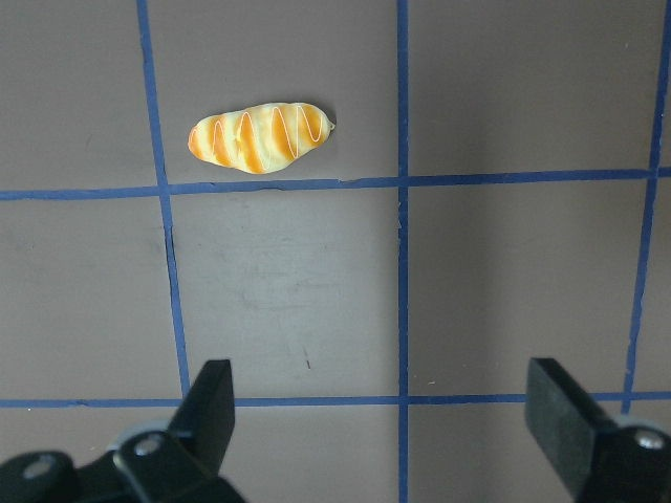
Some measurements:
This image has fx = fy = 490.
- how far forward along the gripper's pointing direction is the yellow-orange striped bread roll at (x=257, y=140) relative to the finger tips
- about 11.9 in
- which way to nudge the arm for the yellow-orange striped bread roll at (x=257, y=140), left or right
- left
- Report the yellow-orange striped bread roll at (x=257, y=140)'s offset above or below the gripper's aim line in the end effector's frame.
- up 3.0 in
